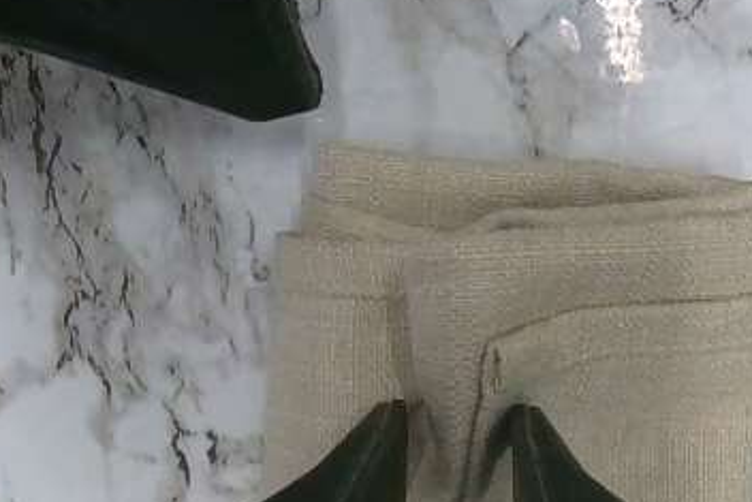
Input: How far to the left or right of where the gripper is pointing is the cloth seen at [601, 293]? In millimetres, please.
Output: Right: 26 mm.
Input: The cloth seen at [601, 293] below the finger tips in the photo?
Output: No.
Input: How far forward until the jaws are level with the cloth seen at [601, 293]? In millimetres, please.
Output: 23 mm.
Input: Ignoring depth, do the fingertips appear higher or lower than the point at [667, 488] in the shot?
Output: Higher.
